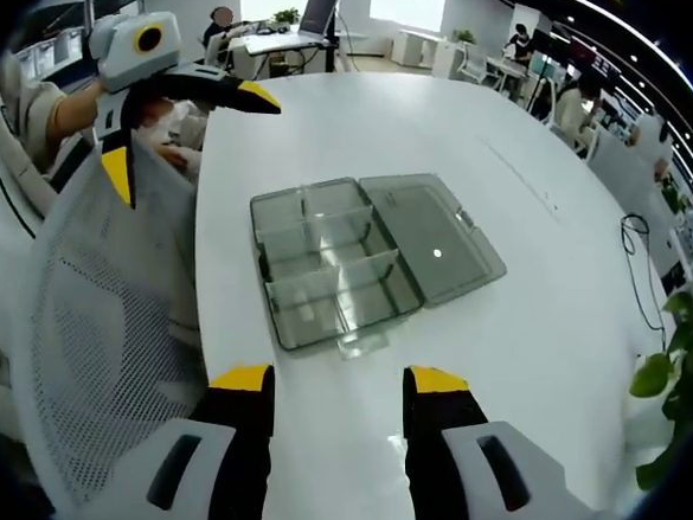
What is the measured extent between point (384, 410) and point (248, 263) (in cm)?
19.9

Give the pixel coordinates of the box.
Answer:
(333, 263)

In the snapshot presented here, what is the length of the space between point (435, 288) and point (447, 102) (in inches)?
25.57

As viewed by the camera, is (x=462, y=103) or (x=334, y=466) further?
(x=462, y=103)

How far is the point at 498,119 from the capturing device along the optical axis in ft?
1.931

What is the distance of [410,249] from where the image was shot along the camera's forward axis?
24.4 cm

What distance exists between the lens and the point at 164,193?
258mm

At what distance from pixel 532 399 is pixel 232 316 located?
328 mm

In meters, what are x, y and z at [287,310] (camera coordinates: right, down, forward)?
(-0.056, 0.048, 0.228)

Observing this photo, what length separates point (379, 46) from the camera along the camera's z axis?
3495mm

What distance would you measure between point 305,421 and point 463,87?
1142mm

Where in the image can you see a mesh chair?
(101,323)

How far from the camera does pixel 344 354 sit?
17.1cm

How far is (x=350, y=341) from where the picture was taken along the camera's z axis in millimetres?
174

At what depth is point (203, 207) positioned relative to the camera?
295 millimetres

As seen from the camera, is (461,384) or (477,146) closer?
(461,384)

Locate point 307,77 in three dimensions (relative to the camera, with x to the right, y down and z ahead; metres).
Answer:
(-0.118, -0.567, 0.621)

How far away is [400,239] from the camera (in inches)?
9.81

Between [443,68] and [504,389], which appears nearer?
[504,389]
